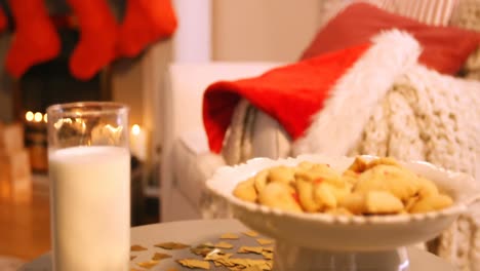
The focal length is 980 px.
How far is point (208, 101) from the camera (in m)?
1.64
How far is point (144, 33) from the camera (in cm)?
274.0
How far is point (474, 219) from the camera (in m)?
1.44
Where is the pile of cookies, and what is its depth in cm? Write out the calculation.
Location: (344, 188)
Edge pixels: (237, 186), (452, 200)
Span in the image = sqrt((452 - 237)**2 + (200 - 186)**2) = 215 px
Real span ~ 22.8 cm
Distance from the camera = focal length * real span / span in the image = 980 * 22.8 / 215 = 103.9 cm
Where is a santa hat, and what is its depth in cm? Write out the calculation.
Location: (316, 93)
Edge pixels: (205, 126), (414, 63)
Span in the image = sqrt((414 - 205)**2 + (126 - 63)**2) = 218 px
Real span ~ 34.5 cm
Distance from the camera = focal length * real span / span in the image = 980 * 34.5 / 218 = 155.1 cm
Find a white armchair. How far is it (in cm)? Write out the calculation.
Location: (191, 132)
Edge pixels: (166, 221), (213, 63)
Span in the image = sqrt((213 - 166)**2 + (221 - 63)**2) = 165 px
Real span ~ 34.0 cm
Distance from the camera = focal length * real span / span in the image = 980 * 34.0 / 165 = 201.9 cm
